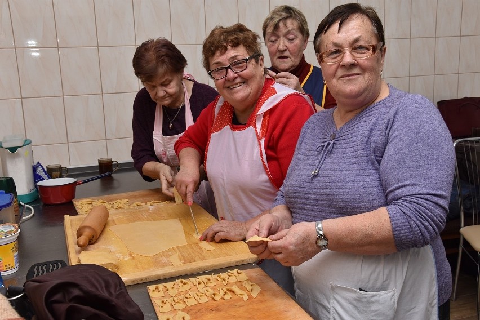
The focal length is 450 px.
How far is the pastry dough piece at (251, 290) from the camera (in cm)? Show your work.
Opposite edges: (244, 280), (257, 296)
Physical size ~ 5.3 cm
Size in pixels = sqrt((257 - 244)**2 + (296 - 280)**2) = 21 px
Depth = focal length * physical size / size in pixels = 450 * 5.3 / 21 = 113.6 cm
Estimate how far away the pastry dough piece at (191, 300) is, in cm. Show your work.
Opposite edges: (185, 293), (193, 305)
Physical size ~ 3.5 cm
Size in pixels = sqrt((193 - 185)**2 + (305 - 293)**2) = 14 px
Depth = focal length * physical size / size in pixels = 450 * 3.5 / 14 = 112.5 cm
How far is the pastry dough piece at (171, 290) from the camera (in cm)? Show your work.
Opposite edges: (171, 281), (171, 296)
Physical size ~ 4.1 cm
Size in pixels = 296 - 281 = 15 px
Depth = focal length * physical size / size in pixels = 450 * 4.1 / 15 = 123.0 cm
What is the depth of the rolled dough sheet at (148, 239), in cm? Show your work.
Opposite edges: (113, 232), (182, 226)
Physical size ~ 25.0 cm
Size in pixels = sqrt((182 - 113)**2 + (232 - 226)**2) = 69 px
Depth = focal length * physical size / size in pixels = 450 * 25.0 / 69 = 163.0 cm
